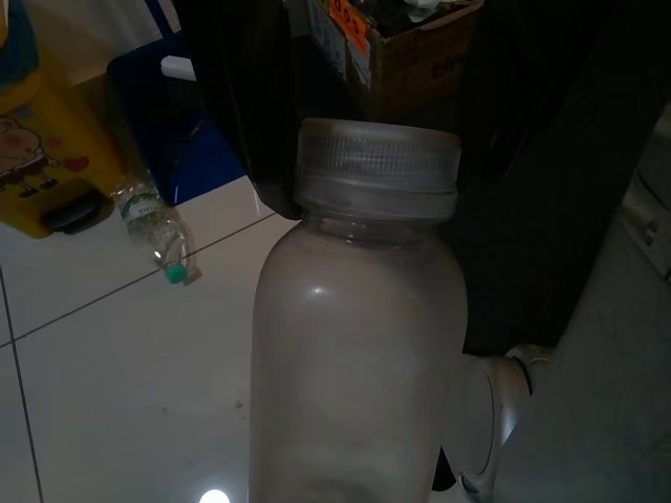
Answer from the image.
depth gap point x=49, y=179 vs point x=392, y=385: 44 cm
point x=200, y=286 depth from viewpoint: 57 cm
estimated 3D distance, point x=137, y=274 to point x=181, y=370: 15 cm
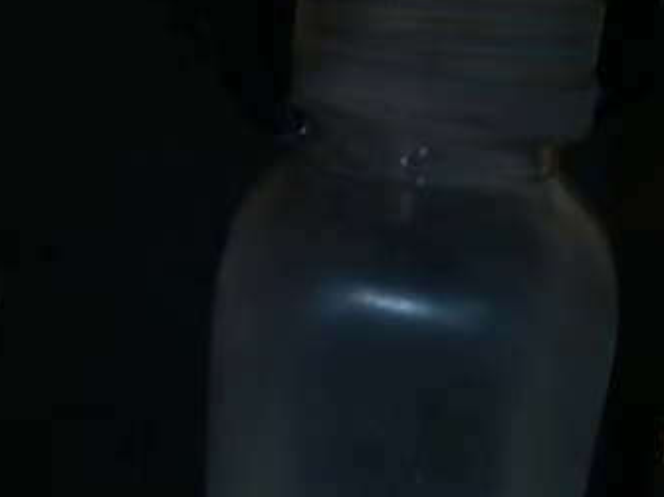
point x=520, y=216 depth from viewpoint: 9 cm
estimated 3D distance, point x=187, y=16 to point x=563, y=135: 4 cm
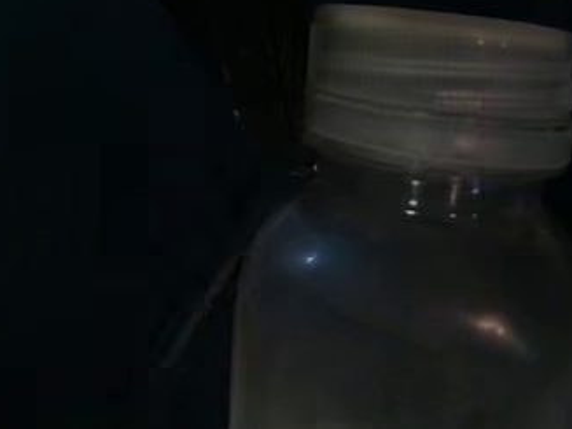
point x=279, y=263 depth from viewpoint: 10 cm
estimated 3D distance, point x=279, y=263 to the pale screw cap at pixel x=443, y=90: 3 cm
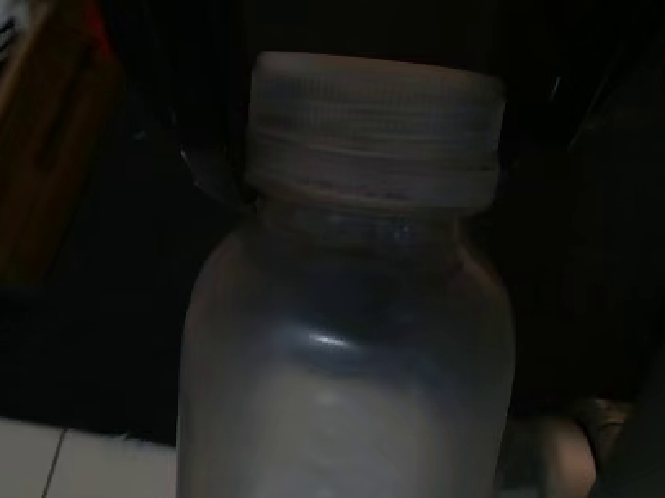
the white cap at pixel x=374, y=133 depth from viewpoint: 8 cm
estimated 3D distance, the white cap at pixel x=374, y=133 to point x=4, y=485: 49 cm
